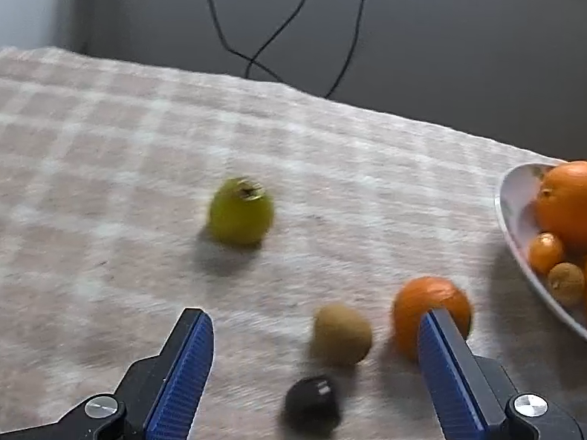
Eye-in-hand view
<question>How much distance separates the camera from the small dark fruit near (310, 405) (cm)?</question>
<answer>Roughly 16.4 centimetres.</answer>
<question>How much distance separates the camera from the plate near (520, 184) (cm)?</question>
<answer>Roughly 30.0 centimetres.</answer>
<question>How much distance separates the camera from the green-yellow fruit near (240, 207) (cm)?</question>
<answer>Roughly 22.1 centimetres.</answer>
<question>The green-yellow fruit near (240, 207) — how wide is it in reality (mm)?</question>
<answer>Approximately 32 millimetres.</answer>
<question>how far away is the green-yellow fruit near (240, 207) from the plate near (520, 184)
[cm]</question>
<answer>About 19.8 centimetres apart.</answer>
